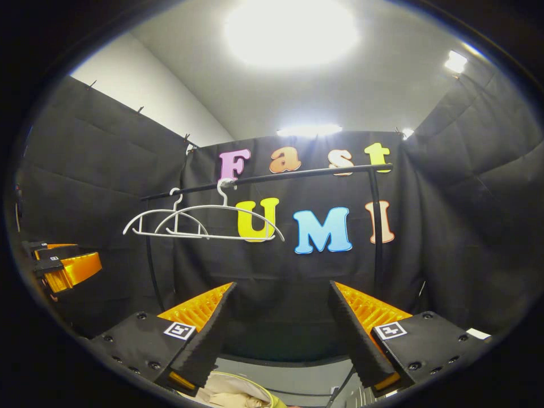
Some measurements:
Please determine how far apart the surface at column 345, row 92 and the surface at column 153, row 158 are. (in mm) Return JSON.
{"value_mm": 2631}
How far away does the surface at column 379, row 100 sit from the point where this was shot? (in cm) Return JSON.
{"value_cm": 199.5}
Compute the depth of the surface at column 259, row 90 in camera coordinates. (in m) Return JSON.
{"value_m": 2.208}
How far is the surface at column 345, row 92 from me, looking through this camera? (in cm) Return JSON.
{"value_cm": 204.1}
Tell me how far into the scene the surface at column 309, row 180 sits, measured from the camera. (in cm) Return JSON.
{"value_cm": 115.3}
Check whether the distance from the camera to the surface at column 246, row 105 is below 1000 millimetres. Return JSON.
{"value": false}
